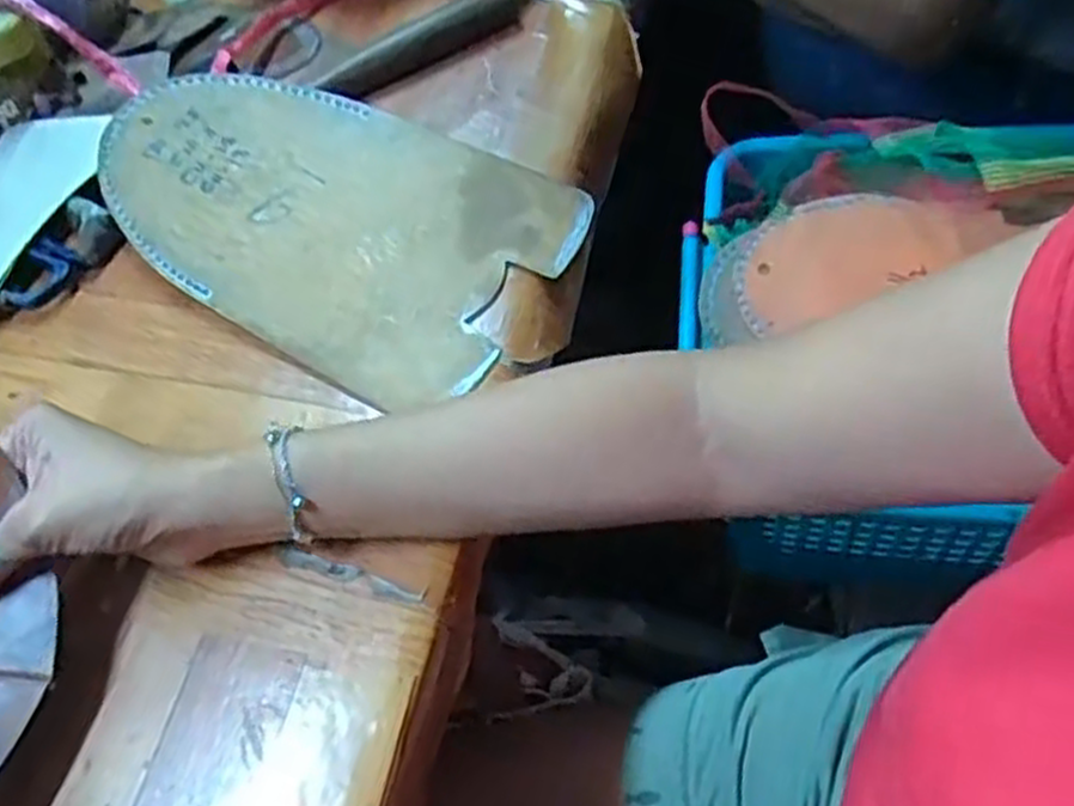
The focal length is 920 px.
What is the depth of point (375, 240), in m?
0.53
